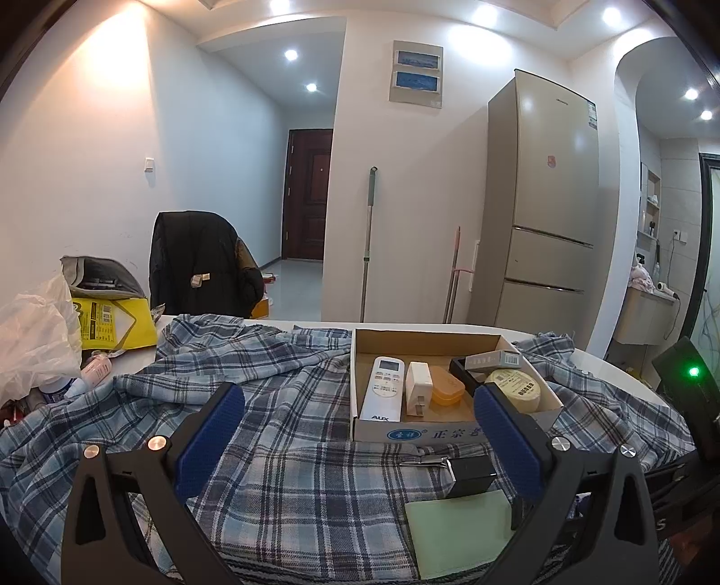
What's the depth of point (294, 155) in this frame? 386.3 centimetres
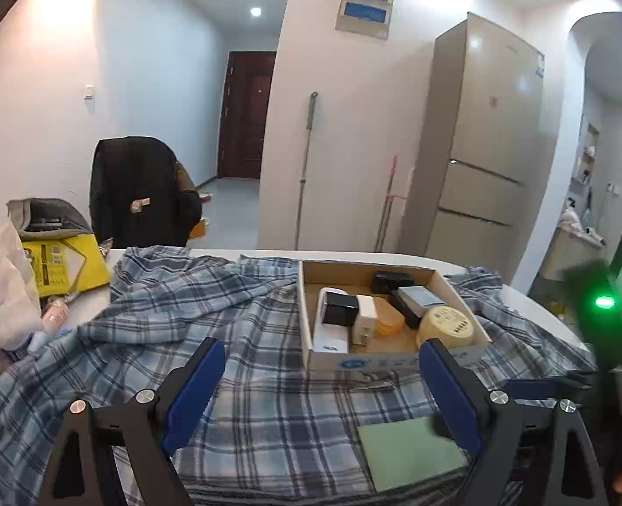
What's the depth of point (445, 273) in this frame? 53.5 centimetres
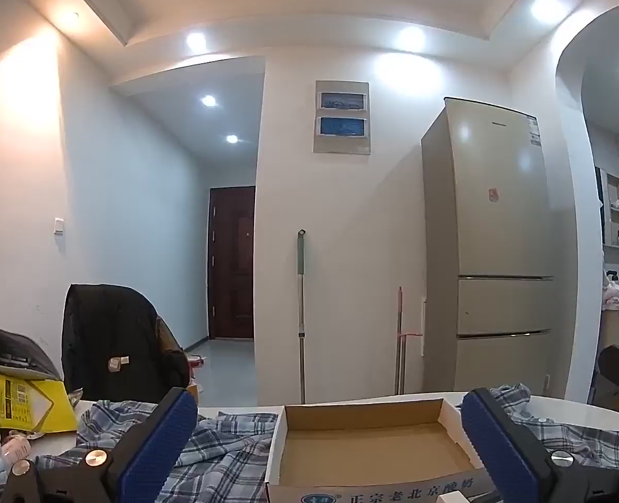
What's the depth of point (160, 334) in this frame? 133.5 centimetres
